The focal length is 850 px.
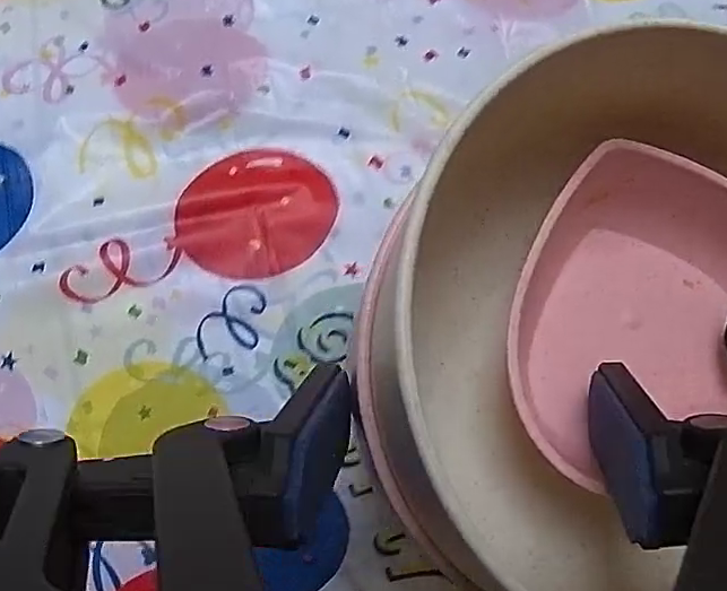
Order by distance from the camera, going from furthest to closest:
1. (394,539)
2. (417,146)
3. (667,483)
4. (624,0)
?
(624,0), (417,146), (394,539), (667,483)

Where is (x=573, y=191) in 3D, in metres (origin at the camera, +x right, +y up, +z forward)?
(0.039, 0.019, 0.154)

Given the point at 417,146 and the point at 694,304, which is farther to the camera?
the point at 417,146

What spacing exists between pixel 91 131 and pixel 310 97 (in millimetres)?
67

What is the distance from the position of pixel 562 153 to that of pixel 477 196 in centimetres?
2.0

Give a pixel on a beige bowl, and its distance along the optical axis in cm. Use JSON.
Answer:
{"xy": [663, 129], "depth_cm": 15.0}

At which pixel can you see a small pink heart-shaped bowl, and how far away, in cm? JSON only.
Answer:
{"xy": [651, 287], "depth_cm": 15.6}

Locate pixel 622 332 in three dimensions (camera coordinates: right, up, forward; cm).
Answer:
(4.8, -0.8, 15.4)

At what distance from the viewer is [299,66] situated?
250 mm

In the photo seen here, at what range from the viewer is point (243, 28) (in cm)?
25.2

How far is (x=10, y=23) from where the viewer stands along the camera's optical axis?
243mm

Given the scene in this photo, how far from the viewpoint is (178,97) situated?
0.799ft

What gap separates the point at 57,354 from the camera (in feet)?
0.73

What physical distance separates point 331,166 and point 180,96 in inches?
1.98

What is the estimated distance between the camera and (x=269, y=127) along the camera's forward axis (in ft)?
0.80

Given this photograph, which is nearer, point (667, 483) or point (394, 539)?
point (667, 483)

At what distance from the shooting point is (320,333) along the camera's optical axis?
233mm

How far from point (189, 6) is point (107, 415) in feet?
0.41

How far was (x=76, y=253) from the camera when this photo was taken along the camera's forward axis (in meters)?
0.23
